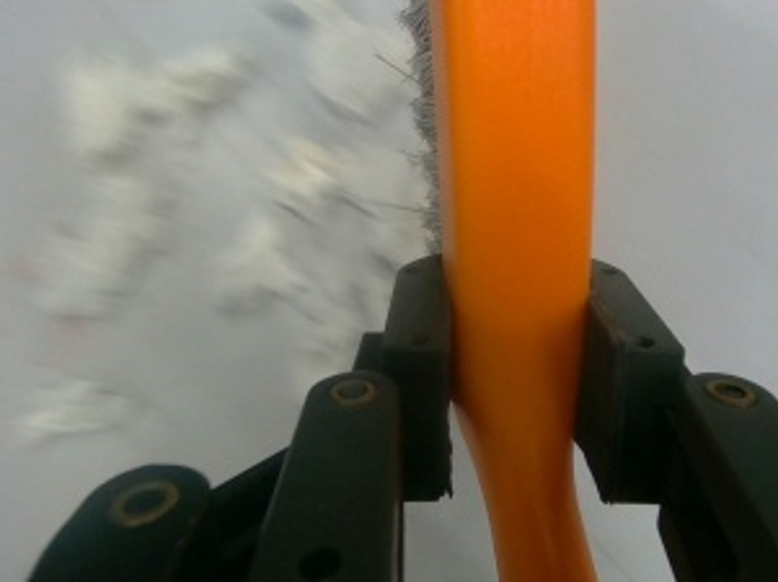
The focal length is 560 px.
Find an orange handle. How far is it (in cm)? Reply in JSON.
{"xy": [513, 6], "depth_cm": 7.7}
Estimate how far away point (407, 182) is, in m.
0.21
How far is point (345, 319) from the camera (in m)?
0.20
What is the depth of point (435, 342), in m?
0.08
